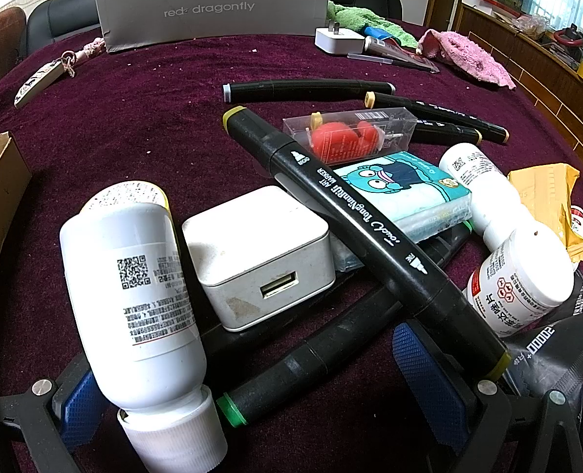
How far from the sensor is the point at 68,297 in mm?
109

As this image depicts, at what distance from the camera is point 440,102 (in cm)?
25.3

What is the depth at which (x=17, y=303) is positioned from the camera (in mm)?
101

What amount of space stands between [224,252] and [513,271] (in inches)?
3.85

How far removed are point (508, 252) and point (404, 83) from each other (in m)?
0.247

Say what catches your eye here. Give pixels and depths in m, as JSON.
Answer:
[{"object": "white bottle", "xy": [133, 293], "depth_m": 0.062}, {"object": "white USB charger", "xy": [262, 258], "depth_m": 0.088}, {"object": "yellow-capped marker", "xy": [360, 224], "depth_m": 0.093}, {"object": "dark maroon cloth", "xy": [145, 102], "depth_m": 0.207}, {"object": "green-capped black marker", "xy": [306, 366], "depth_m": 0.093}]

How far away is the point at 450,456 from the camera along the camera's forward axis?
0.067 meters

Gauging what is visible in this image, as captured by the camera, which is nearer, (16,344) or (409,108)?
(16,344)

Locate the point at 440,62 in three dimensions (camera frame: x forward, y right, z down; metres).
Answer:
(0.340, 0.220, -0.247)

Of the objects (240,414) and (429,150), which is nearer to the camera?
(240,414)

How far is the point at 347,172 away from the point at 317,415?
0.354 feet

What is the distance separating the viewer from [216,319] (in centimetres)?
10.3

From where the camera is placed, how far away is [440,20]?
1088mm

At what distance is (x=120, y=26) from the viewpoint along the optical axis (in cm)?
25.8

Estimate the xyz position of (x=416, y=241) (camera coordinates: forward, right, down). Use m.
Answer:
(0.119, 0.053, 0.002)

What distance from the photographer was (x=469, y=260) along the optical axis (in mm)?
142

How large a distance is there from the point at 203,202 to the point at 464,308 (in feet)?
0.417
